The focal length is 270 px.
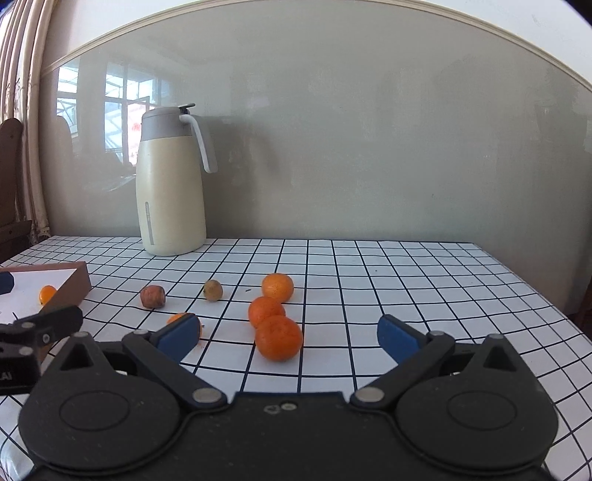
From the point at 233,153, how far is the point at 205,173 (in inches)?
3.00

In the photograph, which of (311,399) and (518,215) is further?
(518,215)

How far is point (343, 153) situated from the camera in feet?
1.719

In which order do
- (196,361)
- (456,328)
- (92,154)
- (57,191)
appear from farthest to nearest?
(57,191)
(92,154)
(456,328)
(196,361)

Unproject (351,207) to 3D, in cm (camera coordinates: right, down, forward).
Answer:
(12.7, -9.3, 55.8)

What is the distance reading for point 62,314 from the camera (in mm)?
118

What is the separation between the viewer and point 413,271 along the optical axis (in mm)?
412

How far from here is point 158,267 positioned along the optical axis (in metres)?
0.435

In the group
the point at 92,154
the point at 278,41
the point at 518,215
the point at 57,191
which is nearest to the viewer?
the point at 278,41

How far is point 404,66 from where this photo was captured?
17.55 inches

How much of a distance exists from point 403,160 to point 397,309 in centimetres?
34.4

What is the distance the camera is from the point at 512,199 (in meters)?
0.511

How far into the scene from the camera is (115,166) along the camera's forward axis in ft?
1.868

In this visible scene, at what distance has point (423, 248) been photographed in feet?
1.656

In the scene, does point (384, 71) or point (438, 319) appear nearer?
point (438, 319)

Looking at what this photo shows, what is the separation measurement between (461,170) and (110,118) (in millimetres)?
843

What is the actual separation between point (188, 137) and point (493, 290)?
565 millimetres

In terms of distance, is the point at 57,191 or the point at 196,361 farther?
the point at 57,191

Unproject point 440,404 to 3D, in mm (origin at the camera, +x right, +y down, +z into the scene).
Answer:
(34, 35, 49)

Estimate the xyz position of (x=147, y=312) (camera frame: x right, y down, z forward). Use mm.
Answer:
(-177, 75, 307)

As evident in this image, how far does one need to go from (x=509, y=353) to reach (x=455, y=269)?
408mm

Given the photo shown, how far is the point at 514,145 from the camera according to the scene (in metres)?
0.467

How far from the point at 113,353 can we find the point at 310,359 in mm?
199
